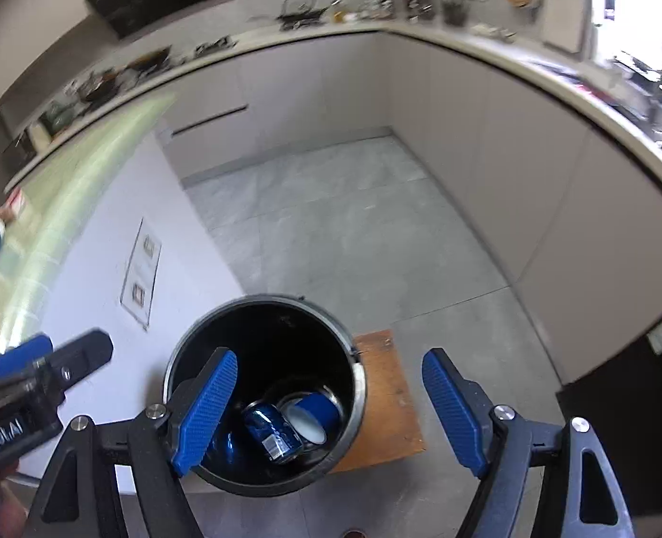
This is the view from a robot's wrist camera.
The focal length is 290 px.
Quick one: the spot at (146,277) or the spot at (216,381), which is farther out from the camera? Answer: The spot at (146,277)
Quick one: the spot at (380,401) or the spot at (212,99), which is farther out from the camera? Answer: The spot at (212,99)
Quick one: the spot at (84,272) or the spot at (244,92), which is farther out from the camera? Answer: The spot at (244,92)
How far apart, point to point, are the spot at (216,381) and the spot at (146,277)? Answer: 44.6 centimetres
